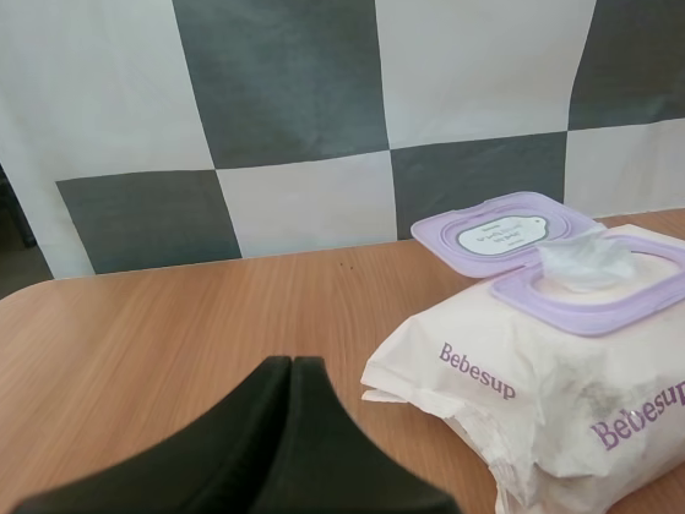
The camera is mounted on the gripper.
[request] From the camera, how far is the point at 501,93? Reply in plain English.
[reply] I'd estimate 15.2 inches.
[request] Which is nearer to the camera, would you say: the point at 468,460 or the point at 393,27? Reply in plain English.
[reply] The point at 468,460, by the look of it.
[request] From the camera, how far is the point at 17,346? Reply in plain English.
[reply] 15.1 inches.
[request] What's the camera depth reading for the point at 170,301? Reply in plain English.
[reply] The depth is 16.1 inches.
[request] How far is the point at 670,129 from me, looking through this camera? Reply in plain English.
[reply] I'd say 15.6 inches.
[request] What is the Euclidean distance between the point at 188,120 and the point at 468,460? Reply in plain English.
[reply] About 13.0 inches apart.
